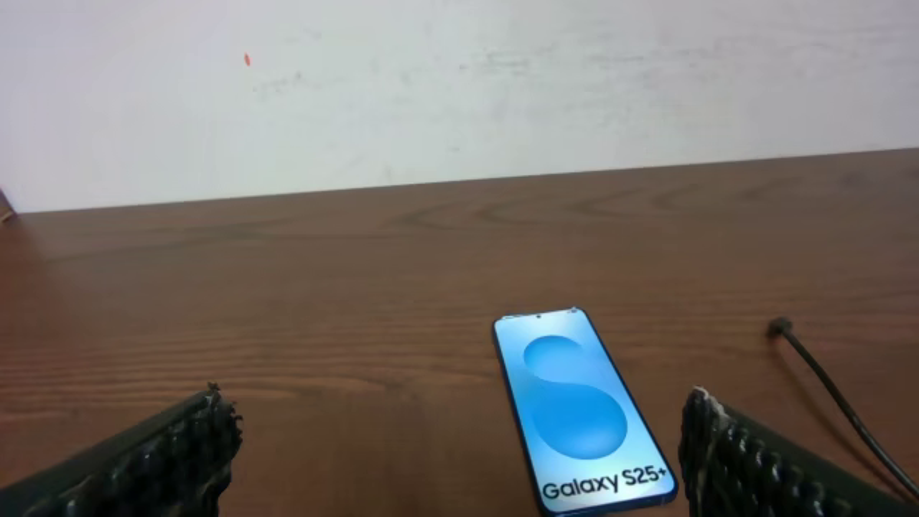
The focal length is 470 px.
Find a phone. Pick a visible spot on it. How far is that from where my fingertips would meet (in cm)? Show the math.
Where the fingertips would meet: pixel (458, 424), depth ~ 9.5 cm
Phone: pixel (600, 471), depth ~ 25.5 cm
Ahead = object depth - fingertip depth = 25.5 - 9.5 = 16.0 cm
Right of the fingertips ~ 7.7 cm
Down from the fingertips ~ 8.3 cm
Total distance = sqrt(ahead**2 + right**2 + down**2) = sqrt(16.0**2 + 7.7**2 + 8.3**2) = 19.6 cm
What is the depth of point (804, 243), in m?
0.449
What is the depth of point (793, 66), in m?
0.571
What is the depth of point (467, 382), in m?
0.325
